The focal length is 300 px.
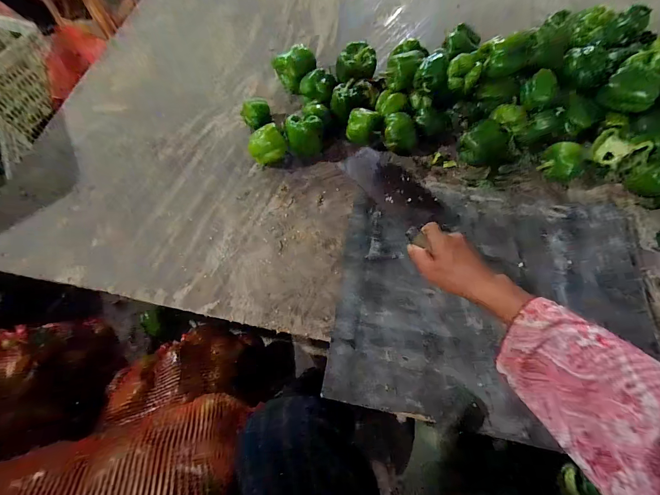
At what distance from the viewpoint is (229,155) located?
23.55 inches

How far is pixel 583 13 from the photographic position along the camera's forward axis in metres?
0.629

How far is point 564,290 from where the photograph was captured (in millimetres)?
441

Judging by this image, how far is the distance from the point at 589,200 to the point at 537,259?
7.05 inches

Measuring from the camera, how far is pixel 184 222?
54.8 cm

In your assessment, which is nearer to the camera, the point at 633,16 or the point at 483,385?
the point at 483,385

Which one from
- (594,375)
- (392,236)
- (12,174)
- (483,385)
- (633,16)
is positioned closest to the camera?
(594,375)

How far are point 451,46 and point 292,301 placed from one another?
2.003 ft

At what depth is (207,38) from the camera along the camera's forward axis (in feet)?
2.613

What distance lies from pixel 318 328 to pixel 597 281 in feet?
1.387

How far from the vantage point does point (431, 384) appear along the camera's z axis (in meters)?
0.397

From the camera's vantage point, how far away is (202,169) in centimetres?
59.4

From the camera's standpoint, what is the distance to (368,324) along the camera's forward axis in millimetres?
432

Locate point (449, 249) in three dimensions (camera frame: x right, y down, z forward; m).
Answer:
(0.159, 0.003, 0.394)

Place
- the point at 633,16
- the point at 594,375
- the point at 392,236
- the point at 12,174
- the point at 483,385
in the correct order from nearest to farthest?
the point at 594,375 → the point at 483,385 → the point at 392,236 → the point at 633,16 → the point at 12,174

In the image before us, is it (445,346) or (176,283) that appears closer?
(445,346)

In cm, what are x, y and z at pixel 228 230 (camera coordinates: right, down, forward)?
(-18.4, -3.0, 53.7)

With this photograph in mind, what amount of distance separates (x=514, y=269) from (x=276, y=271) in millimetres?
376

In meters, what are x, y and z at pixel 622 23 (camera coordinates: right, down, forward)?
(0.571, -0.439, 0.581)

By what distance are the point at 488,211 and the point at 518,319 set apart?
23.9 cm

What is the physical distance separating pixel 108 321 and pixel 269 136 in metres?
0.688

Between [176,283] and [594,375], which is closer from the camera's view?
[594,375]

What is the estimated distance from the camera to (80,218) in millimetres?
573
